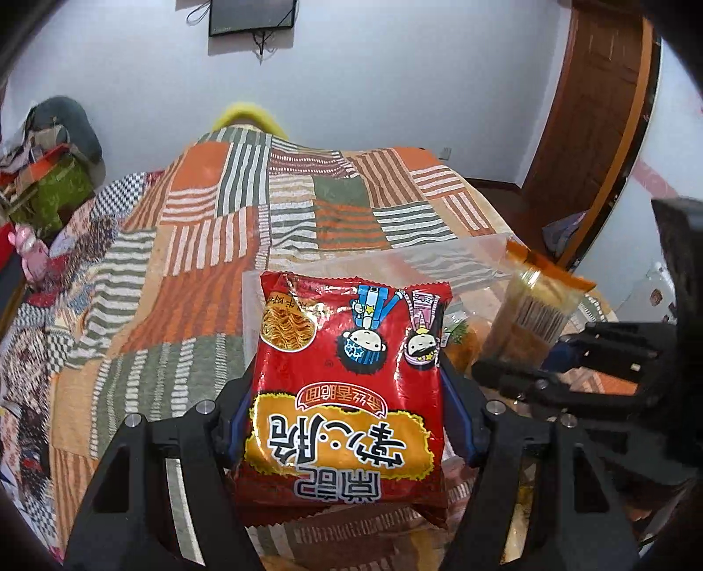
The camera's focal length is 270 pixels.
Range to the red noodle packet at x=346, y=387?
The camera is 9.2 centimeters from the red noodle packet at x=346, y=387.
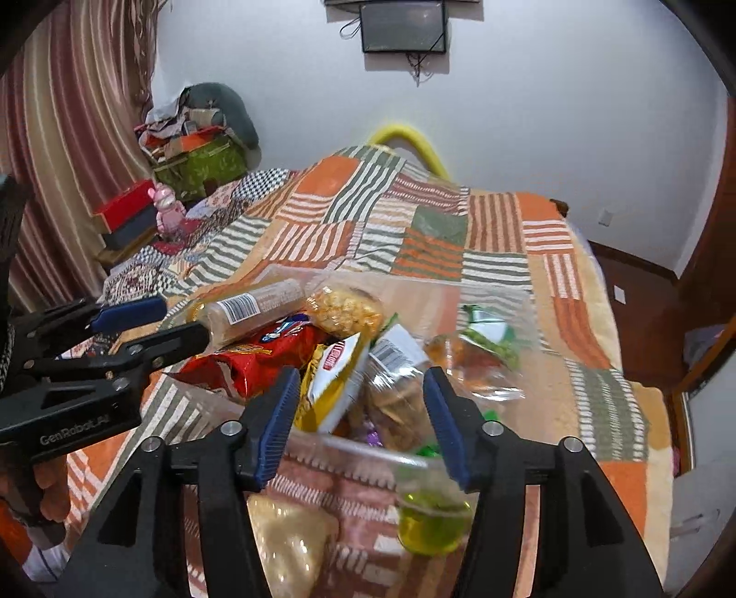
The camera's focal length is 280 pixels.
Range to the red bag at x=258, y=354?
The camera is 17.0 centimeters from the red bag at x=258, y=354.
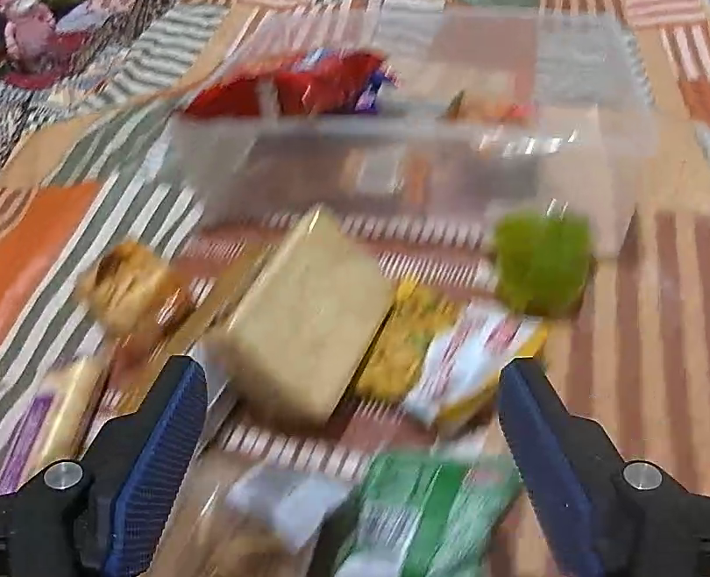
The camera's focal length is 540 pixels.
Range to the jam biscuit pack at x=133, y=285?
The camera is 26.7 centimeters from the jam biscuit pack at x=133, y=285.
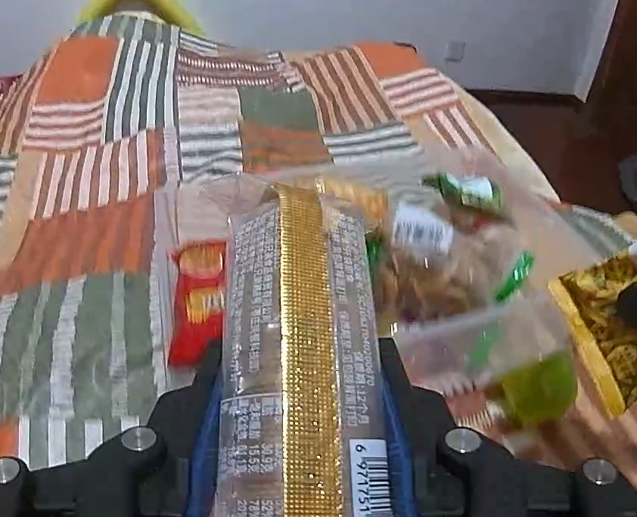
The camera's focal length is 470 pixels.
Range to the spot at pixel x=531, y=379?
The camera is 24.3 centimeters from the spot at pixel x=531, y=379.
